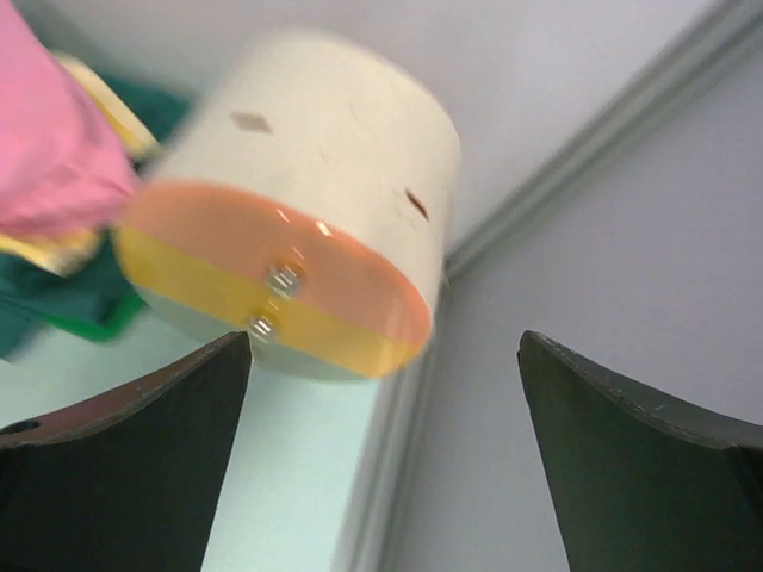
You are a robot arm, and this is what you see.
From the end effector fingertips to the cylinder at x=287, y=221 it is 0.14 meters.
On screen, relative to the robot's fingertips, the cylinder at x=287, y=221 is higher.
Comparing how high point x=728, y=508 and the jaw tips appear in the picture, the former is lower.
